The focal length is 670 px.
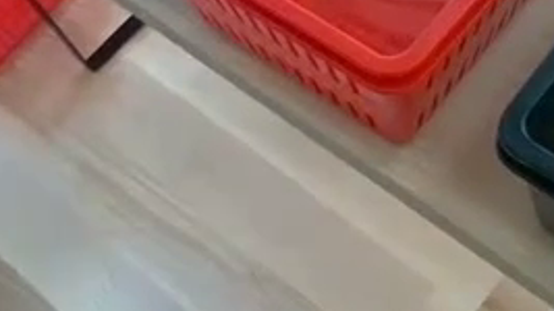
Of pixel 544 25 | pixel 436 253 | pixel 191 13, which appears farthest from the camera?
pixel 436 253

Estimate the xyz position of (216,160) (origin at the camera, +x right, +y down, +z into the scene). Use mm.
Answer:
(-33, 4, 392)

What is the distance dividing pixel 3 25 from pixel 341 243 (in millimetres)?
254

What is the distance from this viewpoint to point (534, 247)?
18.3cm

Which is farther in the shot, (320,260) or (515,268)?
(320,260)

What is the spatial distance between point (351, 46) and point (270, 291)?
0.219m

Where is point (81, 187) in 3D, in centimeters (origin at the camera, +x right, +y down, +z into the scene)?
(-11.0, 2.0, 40.1)

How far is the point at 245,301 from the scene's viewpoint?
0.349 metres

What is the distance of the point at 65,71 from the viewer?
17.44 inches

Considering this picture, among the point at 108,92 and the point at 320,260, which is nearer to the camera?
the point at 320,260

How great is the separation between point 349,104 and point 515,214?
0.058m

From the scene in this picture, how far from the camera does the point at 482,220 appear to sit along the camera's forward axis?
0.190 meters

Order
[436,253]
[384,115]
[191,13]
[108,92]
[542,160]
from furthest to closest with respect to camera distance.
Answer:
[108,92]
[436,253]
[191,13]
[384,115]
[542,160]

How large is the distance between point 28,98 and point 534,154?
368mm

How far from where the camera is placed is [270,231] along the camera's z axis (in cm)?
36.5

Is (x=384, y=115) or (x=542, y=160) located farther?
(x=384, y=115)

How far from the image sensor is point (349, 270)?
346 mm

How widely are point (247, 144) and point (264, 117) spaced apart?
19mm

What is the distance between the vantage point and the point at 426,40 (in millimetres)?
150

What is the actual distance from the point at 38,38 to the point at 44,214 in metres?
0.126

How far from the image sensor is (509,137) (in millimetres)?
136

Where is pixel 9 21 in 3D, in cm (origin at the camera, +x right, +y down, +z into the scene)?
(-16.2, -8.0, 44.7)

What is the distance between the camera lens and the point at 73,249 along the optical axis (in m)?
0.383
